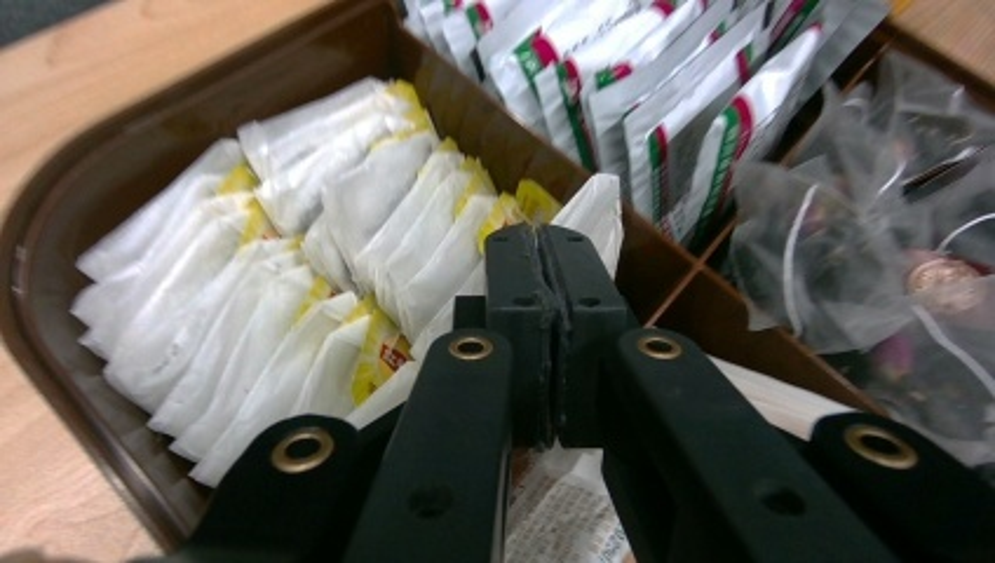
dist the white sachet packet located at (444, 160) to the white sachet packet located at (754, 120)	0.092 metres
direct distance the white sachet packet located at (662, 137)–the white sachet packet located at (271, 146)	0.117 metres
